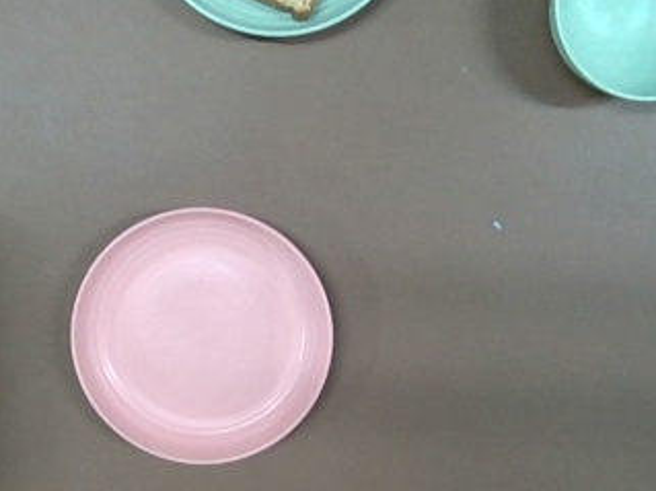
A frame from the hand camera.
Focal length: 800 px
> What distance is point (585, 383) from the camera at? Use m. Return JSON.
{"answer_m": 0.648}
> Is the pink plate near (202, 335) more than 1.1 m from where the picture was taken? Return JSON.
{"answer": false}
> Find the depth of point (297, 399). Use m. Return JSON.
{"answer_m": 0.617}
